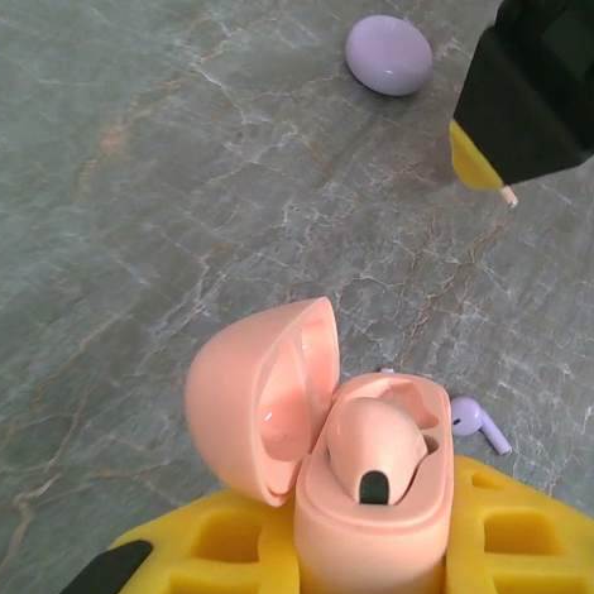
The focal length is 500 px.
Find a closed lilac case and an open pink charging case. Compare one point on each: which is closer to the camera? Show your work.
Closed lilac case: pixel (389, 53), depth ≈ 26.7 cm
Open pink charging case: pixel (373, 531), depth ≈ 5.5 cm
Depths: 5.5 < 26.7
Closer: open pink charging case
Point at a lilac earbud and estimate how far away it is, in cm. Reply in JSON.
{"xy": [477, 421], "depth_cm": 20.6}
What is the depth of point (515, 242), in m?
0.262
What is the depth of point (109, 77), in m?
0.236
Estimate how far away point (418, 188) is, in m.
0.259
